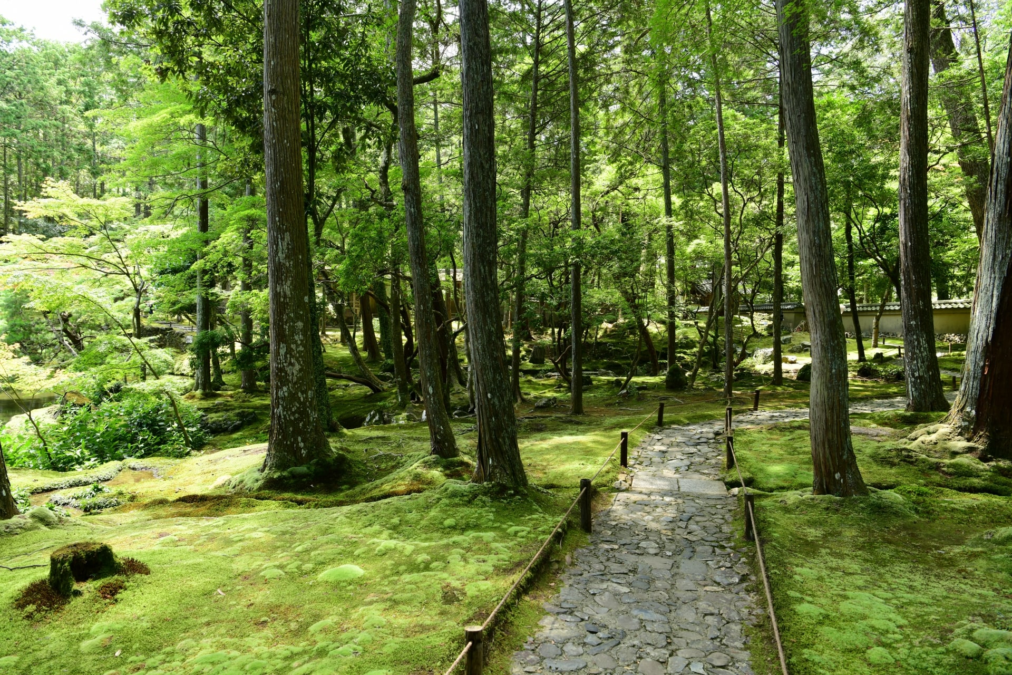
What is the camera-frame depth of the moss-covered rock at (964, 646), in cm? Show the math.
Opposite edges: (952, 640), (981, 655)
True span across the view ≈ 20.4 cm
Apparent span = √((981 - 952)² + (655 - 640)²) = 33 px
Focal length ≈ 530 px
Distance from the camera = focal length · true span / apparent span = 530 · 20.4 / 33 = 327.6 cm
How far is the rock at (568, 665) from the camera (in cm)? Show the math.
Opposite edges: (544, 664), (586, 664)
True span across the view ≈ 27.8 cm
Apparent span = 586 - 544 = 42 px
Distance from the camera = focal length · true span / apparent span = 530 · 27.8 / 42 = 350.8 cm
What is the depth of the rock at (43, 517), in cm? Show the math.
Opposite edges: (30, 509), (58, 523)
True span across the view ≈ 33.0 cm
Apparent span = √((58 - 30)² + (523 - 509)²) = 31 px
Distance from the camera = focal length · true span / apparent span = 530 · 33.0 / 31 = 564.2 cm
